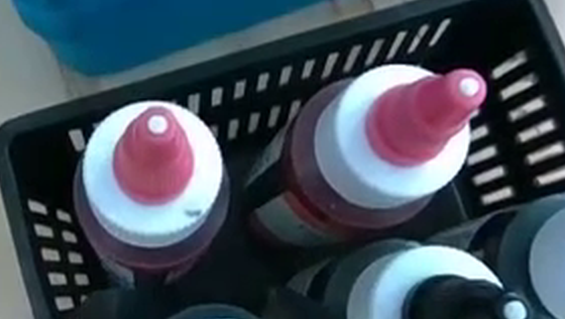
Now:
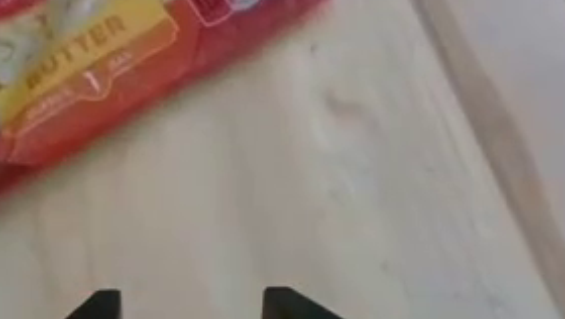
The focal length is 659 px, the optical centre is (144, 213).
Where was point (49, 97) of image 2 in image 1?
out of view
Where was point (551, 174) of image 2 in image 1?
out of view
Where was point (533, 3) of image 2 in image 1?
out of view
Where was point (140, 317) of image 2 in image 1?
out of view
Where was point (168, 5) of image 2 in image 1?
out of view
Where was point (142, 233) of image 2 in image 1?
out of view
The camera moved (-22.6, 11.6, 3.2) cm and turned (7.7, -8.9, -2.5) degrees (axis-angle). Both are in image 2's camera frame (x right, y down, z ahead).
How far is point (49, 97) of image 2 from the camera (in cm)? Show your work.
In image 1: out of view, so can't triangulate
Estimated depth ~ 19.5 cm
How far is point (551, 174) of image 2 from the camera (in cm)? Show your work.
In image 1: out of view, so can't triangulate
Estimated depth ~ 18.4 cm
